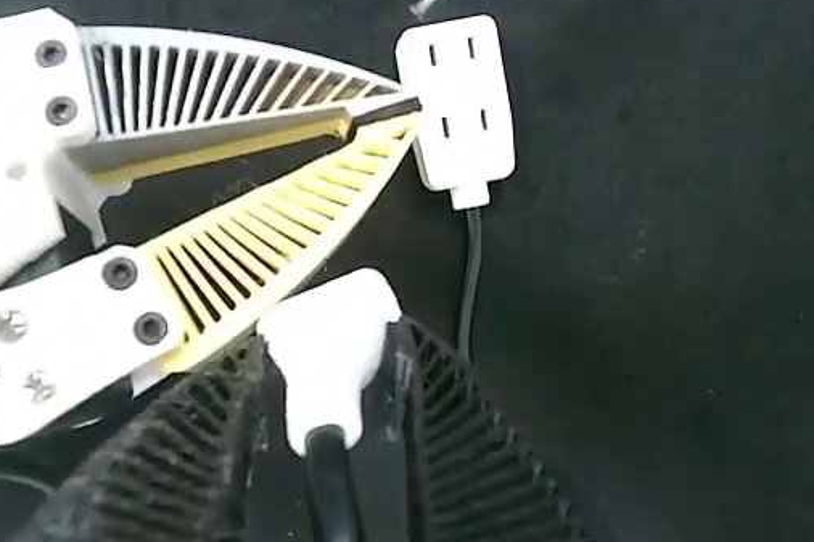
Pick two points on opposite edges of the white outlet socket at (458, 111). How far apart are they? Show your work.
Physical span ≈ 5.5 cm
Edge pixels: (443, 23), (475, 206)
Apparent span = sqrt((475 - 443)^2 + (206 - 23)^2) = 186 px
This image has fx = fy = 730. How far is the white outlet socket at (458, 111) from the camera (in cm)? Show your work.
Depth = focal length * physical span / apparent span = 730 * 5.5 / 186 = 21.6 cm
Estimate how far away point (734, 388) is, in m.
0.257
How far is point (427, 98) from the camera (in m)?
0.217
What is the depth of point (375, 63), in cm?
23.5
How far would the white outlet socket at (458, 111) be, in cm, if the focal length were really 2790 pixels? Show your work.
Depth = focal length * physical span / apparent span = 2790 * 5.5 / 186 = 82.5 cm
